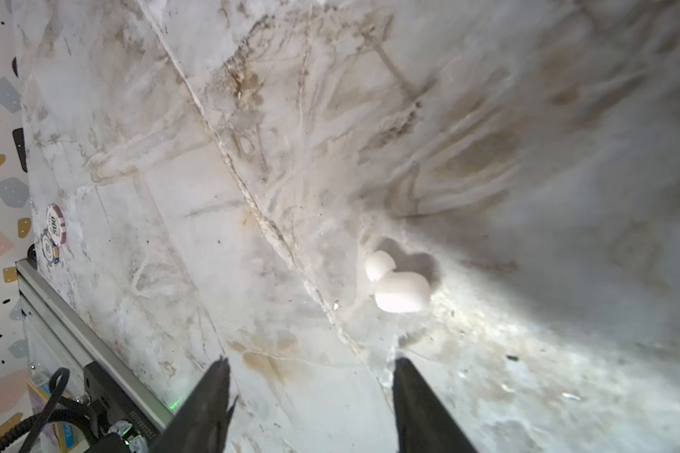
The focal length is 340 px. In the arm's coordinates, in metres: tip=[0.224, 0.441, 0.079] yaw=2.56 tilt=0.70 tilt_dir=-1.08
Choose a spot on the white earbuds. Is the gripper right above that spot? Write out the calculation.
White earbuds: pixel (402, 293)
Spot straight below the gripper: (391, 303)
Error right in the picture ≈ 0.004 m
Error up in the picture ≈ 0.005 m
Picture right, in the arm's axes = (cos(yaw), sin(yaw)) = (cos(2.56), sin(2.56)) = (-0.836, 0.549)
Picture up, in the arm's axes = (-sin(yaw), cos(yaw)) = (-0.549, -0.836)
Move = error right × picture right + error up × picture up = 0.004 × (-0.836, 0.549) + 0.005 × (-0.549, -0.836) = (-0.006, -0.002) m
Goal = tip + move = (0.224, 0.441) + (-0.006, -0.002) = (0.218, 0.439) m
Length of the move = √((-0.006)² + (-0.002)²) = 0.006 m
Lined up (within 0.02 m)? 0.006 < 0.02, so yes
